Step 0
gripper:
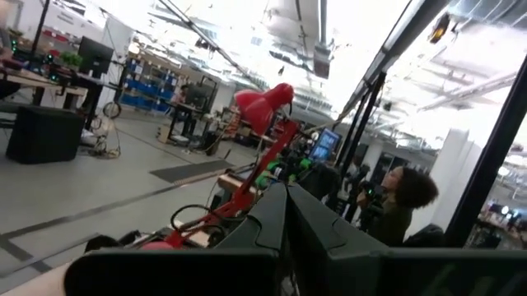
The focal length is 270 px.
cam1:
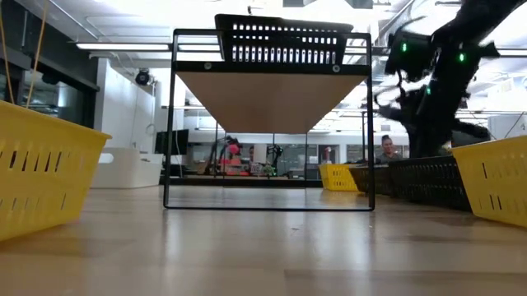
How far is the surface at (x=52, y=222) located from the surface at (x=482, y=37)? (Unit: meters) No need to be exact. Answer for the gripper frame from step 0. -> I'd say 4.5 m.
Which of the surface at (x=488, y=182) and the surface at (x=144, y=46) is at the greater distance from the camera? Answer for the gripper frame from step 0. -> The surface at (x=144, y=46) is further.
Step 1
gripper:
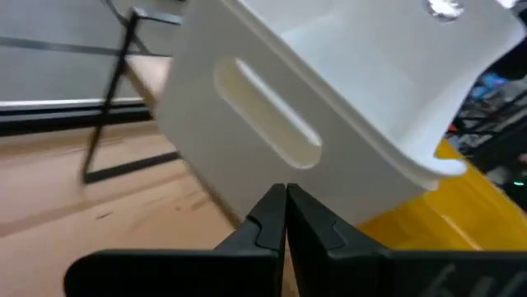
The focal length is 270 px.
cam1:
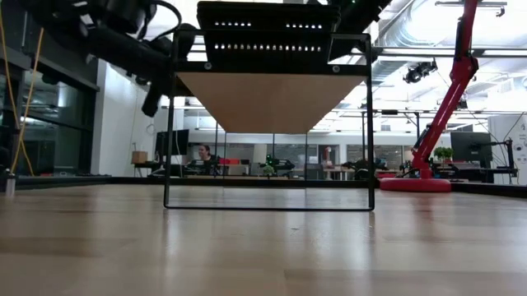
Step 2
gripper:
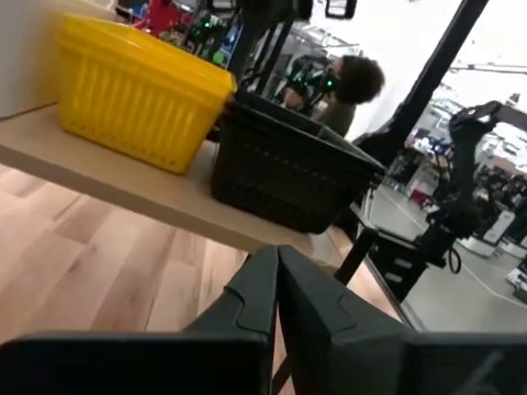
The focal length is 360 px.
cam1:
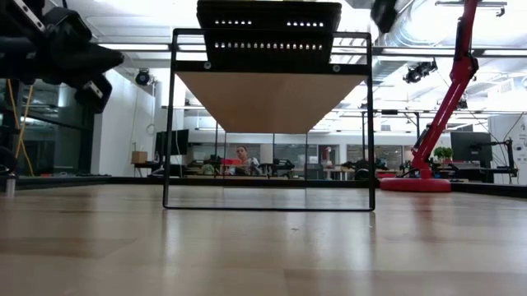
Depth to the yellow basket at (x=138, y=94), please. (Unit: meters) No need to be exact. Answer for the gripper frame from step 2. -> Around 0.2 m.
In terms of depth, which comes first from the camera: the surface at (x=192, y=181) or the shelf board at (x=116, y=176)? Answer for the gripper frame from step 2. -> The shelf board at (x=116, y=176) is closest.
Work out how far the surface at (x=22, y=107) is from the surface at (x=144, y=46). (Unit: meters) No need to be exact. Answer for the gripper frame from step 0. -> The distance is about 3.1 m.
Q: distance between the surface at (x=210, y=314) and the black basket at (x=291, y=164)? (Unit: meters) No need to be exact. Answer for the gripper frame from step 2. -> Close to 0.2 m.
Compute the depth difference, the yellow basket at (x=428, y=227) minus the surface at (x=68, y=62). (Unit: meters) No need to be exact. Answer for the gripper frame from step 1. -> My estimate is -1.3 m.
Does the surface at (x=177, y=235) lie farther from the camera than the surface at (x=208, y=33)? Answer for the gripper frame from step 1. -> yes
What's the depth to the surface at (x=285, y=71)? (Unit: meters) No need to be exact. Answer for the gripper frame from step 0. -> 5.3 m from the camera.
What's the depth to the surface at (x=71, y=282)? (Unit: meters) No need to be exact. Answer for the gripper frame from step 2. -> The surface at (x=71, y=282) sits about 0.3 m away.
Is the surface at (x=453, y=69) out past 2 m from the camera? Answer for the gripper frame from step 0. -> yes
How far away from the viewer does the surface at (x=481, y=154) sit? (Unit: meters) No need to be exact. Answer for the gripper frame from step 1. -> That's 0.5 m.
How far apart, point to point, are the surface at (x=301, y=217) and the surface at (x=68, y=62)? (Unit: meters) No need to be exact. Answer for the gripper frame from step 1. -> 1.9 m or so.
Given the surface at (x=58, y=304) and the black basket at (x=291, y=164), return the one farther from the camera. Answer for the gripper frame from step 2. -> The farther one is the surface at (x=58, y=304).
